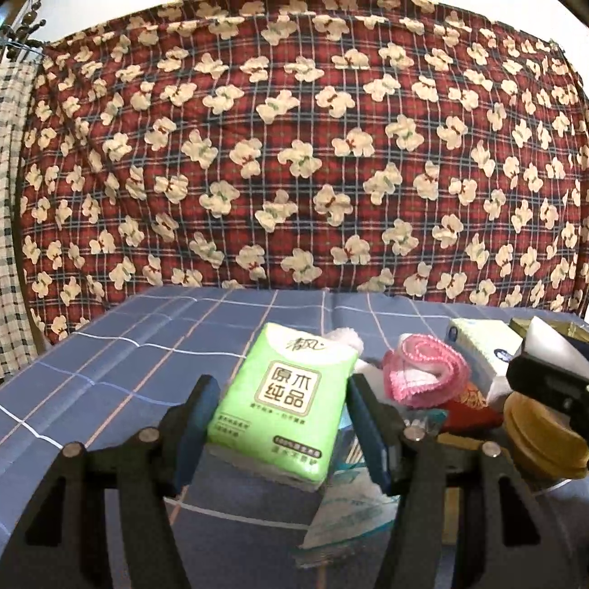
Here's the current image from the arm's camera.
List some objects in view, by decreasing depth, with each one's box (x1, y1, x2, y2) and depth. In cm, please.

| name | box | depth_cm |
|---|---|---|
| white tissue box | [446, 319, 522, 411] | 22.3 |
| rolled pink towel | [382, 334, 470, 408] | 17.2 |
| red snack bag | [439, 382, 503, 434] | 16.8 |
| clear plastic packet | [293, 409, 448, 568] | 10.5 |

